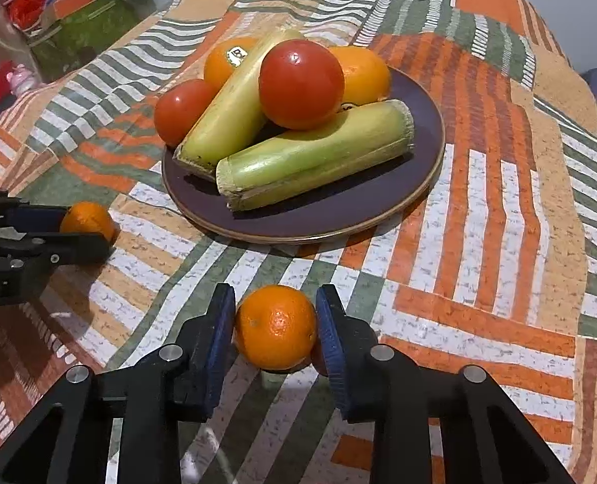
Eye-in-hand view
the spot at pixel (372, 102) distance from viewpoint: 18.0 centimetres
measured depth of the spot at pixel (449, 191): 16.5 centimetres
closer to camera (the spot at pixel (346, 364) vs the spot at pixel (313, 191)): the spot at pixel (346, 364)
